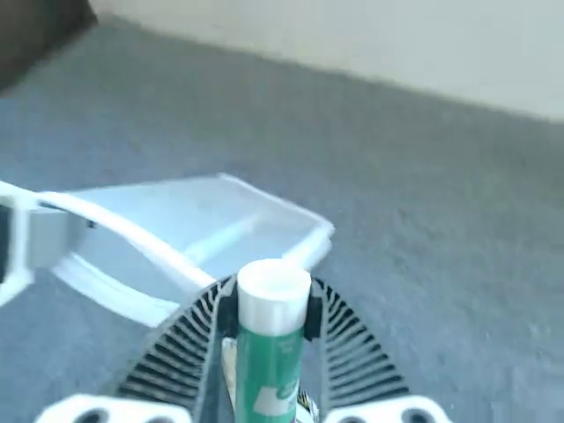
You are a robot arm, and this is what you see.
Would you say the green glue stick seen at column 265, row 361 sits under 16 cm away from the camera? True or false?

True.

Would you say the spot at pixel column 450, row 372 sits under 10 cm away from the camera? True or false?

False.

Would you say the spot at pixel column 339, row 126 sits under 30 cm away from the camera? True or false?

False.

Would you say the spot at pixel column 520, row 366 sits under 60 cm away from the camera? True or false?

True.

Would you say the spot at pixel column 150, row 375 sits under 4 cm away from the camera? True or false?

False.

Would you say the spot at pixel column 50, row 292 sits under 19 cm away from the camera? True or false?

False.

